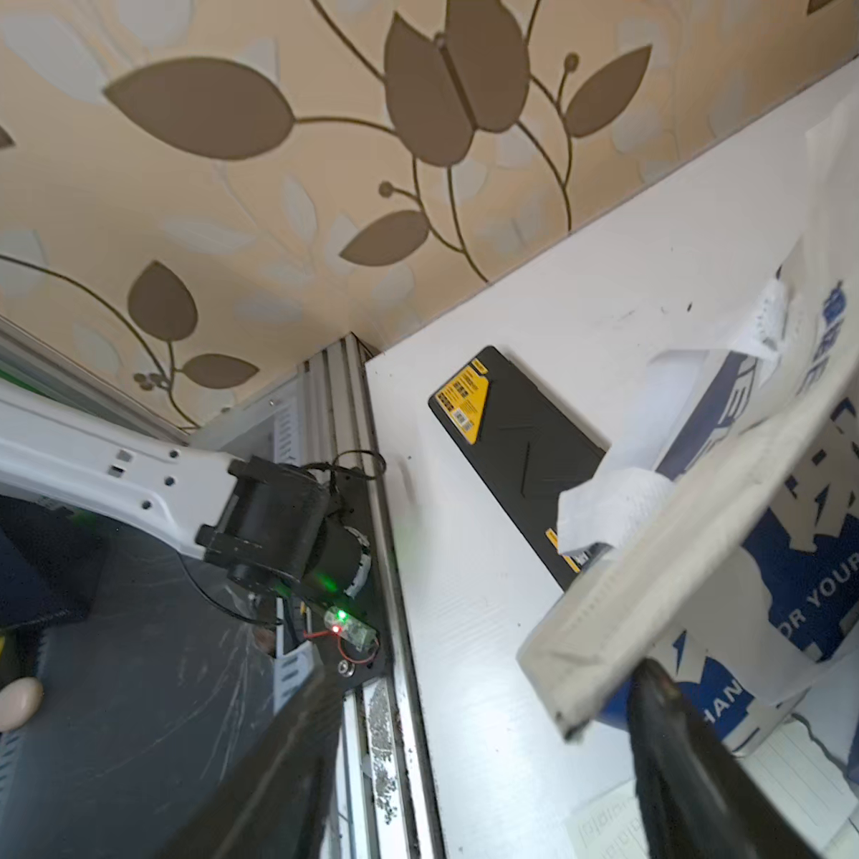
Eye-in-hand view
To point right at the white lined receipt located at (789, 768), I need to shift 173 millimeters right and 191 millimeters down.
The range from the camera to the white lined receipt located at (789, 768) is 266 millimeters.
